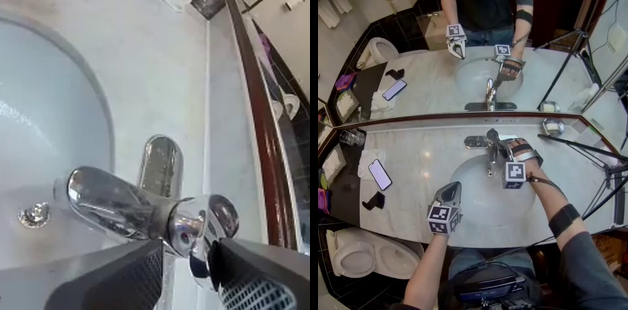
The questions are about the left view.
3D distance between the surface at <115, 23> and the surface at <243, 65> (centimetres) = 26.8
sensor-to-surface at <243, 65> distance (centimetres) = 35.0
range the surface at <305, 153> to the surface at <233, 53> (centimetres) = 150.8
the surface at <305, 153> distance from viewpoint (centimetres) = 138.0
the surface at <125, 248> or the surface at <250, 24> farther away = surface at <250, 24>
the surface at <125, 248> to the surface at <250, 24> dist (centimetres) = 63.1
closer to camera (the surface at <233, 53> vs the surface at <115, 23>) = surface at <115, 23>
